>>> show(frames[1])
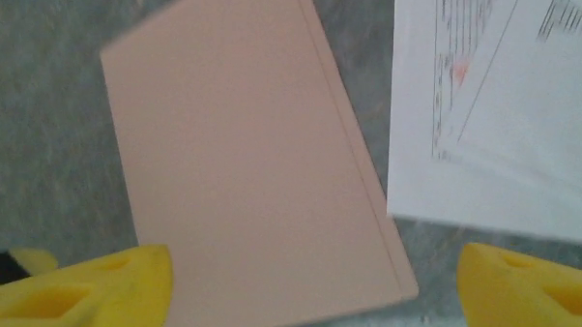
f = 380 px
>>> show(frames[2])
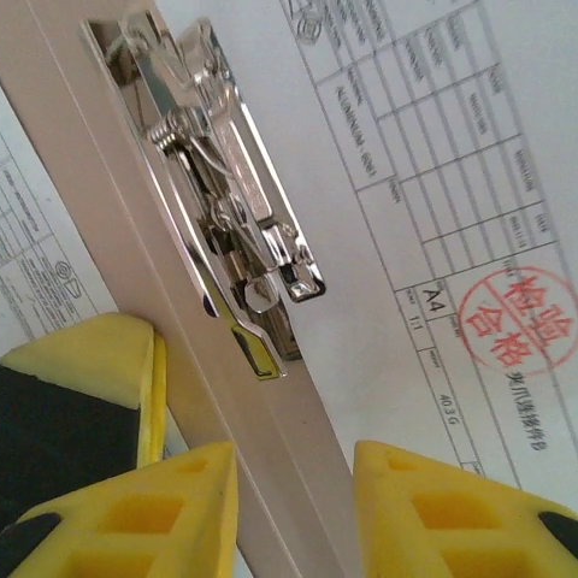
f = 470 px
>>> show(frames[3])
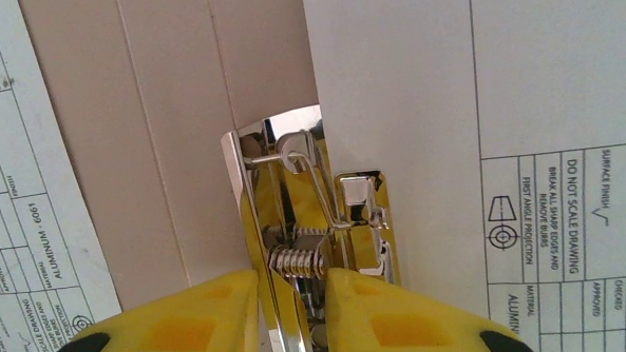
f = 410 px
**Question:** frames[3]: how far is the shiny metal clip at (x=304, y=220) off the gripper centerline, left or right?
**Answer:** right: 0.1 inches

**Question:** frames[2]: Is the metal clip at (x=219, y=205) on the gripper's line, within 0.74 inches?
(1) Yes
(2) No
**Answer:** (2)

